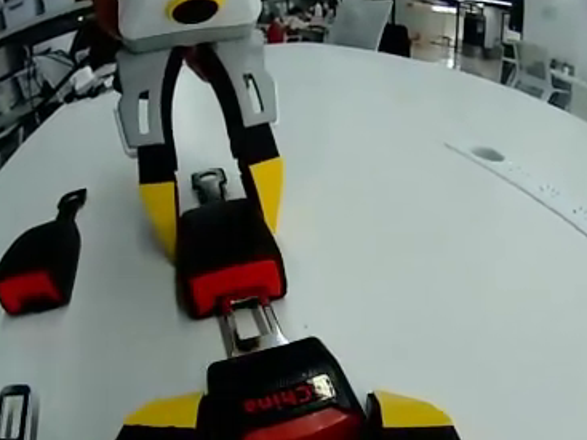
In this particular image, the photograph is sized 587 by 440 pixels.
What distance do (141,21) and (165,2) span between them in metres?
0.016

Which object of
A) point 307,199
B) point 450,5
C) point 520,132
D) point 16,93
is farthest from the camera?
point 450,5

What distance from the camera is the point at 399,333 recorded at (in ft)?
0.493

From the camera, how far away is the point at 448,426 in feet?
0.246

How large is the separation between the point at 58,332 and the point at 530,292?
27.7 centimetres

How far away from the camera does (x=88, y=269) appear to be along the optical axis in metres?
0.190

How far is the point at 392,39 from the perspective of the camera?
385.3 centimetres

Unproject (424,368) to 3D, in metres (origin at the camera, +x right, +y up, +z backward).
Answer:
(0.060, -0.065, -0.132)

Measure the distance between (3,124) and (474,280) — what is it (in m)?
2.459

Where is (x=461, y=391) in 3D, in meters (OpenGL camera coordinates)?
(0.075, -0.072, -0.121)

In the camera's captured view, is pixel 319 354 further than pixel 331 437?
Yes

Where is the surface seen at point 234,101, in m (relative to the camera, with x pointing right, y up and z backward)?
(-0.035, 0.073, -0.196)

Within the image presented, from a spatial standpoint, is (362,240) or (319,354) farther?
(362,240)

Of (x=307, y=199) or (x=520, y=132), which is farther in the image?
(x=520, y=132)

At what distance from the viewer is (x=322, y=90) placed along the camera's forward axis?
58.2cm

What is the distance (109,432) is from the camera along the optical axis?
0.103 m

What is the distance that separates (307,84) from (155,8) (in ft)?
1.746

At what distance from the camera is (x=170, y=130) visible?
0.619 ft

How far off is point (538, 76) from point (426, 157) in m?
2.757

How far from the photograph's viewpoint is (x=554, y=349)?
132mm

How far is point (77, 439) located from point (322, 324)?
126 mm

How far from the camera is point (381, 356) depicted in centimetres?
14.0

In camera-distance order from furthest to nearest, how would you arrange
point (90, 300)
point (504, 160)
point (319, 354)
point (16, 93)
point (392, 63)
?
point (16, 93) > point (392, 63) > point (504, 160) > point (90, 300) > point (319, 354)
